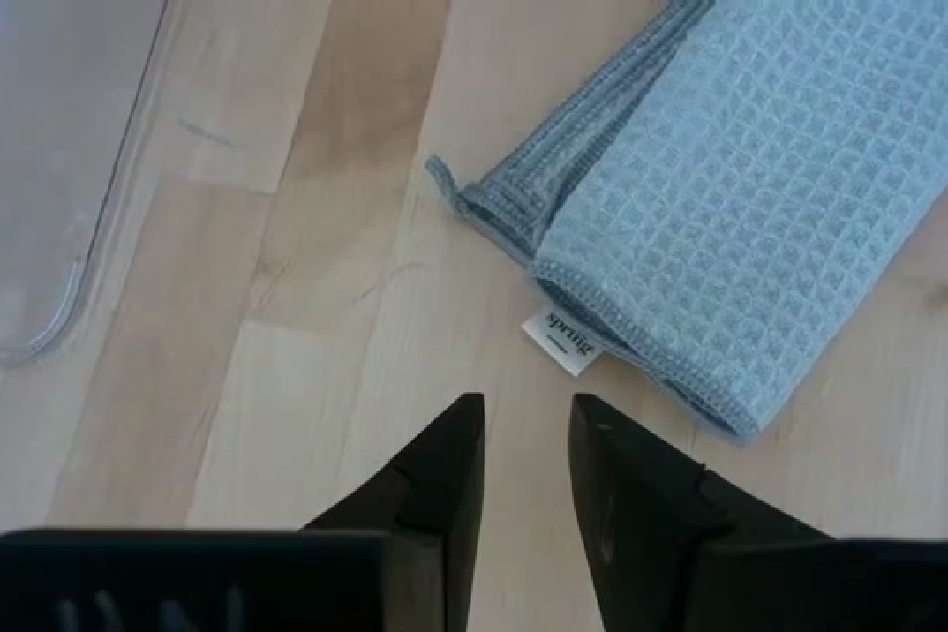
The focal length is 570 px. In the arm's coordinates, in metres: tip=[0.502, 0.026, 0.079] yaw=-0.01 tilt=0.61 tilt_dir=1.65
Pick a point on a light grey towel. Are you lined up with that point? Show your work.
Light grey towel: at (707, 203)
Where the gripper would land if it went straight down: (526, 444)
Gap right in the image ~ 0.057 m
Gap up in the image ~ 0.071 m
Image right, in the arm's axes = (cos(yaw), sin(yaw)) = (cos(-0.01), sin(-0.01)) = (1.000, -0.010)
Image up, in the arm's axes = (-sin(yaw), cos(yaw)) = (0.010, 1.000)
Move = gap right * image right + gap up * image up = 0.057 * (1.000, -0.010) + 0.071 * (0.010, 1.000) = (0.058, 0.070) m
Target = tip + move = (0.502, 0.026) + (0.058, 0.070) = (0.560, 0.096) m
Length of the move = sqrt(0.058**2 + 0.070**2) = 0.091 m
Lined up (within 0.02 m)? 0.091 >= 0.02, so no
